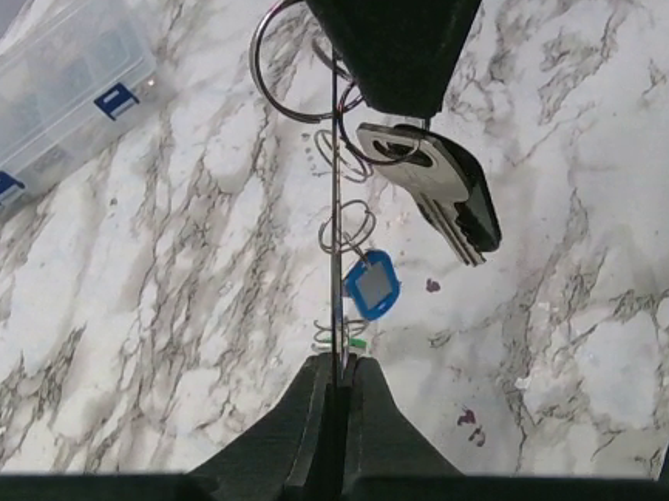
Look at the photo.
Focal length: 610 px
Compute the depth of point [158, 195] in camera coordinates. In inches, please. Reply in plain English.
Point [158, 195] is at a depth of 19 in.
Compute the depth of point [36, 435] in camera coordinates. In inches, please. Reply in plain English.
Point [36, 435] is at a depth of 16 in.
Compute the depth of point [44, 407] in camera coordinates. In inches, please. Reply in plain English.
Point [44, 407] is at a depth of 17 in.
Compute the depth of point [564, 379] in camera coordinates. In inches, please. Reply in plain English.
Point [564, 379] is at a depth of 12 in.
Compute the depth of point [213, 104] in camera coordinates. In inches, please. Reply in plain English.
Point [213, 104] is at a depth of 19 in.
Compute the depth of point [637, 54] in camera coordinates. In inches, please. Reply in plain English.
Point [637, 54] is at a depth of 14 in.
